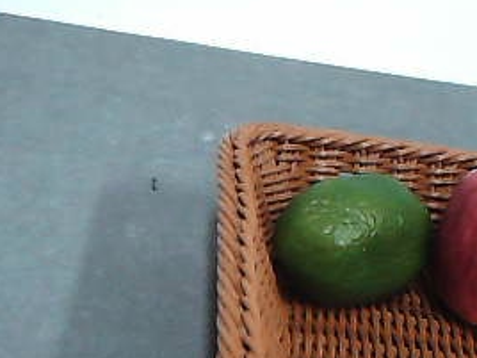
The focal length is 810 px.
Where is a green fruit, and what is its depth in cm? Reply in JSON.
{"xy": [353, 234], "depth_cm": 33.7}
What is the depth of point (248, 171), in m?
0.350
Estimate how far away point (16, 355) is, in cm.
32.3
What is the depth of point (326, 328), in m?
0.353
